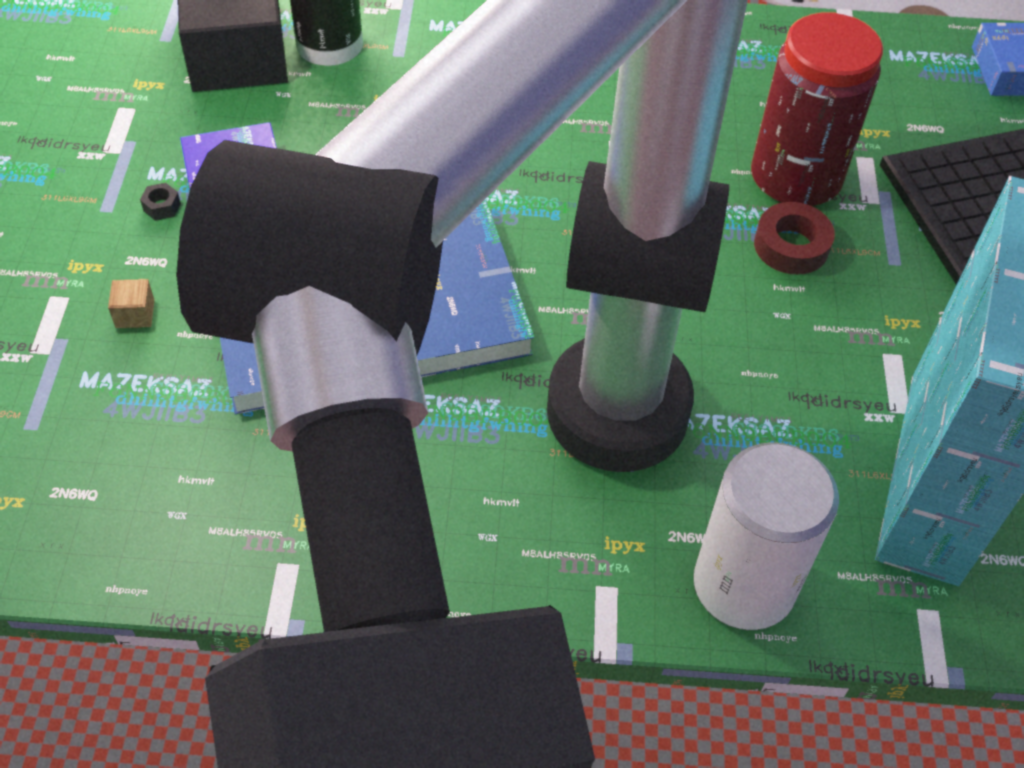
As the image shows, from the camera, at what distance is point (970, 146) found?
1.03m

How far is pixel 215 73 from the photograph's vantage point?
1058 millimetres

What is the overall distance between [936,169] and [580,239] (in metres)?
0.44

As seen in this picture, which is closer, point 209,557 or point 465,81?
point 465,81

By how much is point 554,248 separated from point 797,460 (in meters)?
0.32

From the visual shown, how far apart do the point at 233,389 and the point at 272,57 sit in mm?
334

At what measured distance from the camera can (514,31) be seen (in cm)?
50.2

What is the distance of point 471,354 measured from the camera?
0.90m

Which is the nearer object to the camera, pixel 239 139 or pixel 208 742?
pixel 239 139

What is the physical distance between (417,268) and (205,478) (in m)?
0.43

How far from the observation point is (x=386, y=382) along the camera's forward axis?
44.5 cm

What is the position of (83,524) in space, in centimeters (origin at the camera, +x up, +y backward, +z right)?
(-9.2, -82.7, -28.1)

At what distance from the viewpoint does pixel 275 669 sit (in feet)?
1.27

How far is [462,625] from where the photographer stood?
1.419 ft

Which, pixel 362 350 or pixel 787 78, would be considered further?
pixel 787 78

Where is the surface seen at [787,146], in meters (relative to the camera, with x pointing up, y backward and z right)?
(0.181, -0.964, 0.210)

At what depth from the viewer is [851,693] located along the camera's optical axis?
796mm
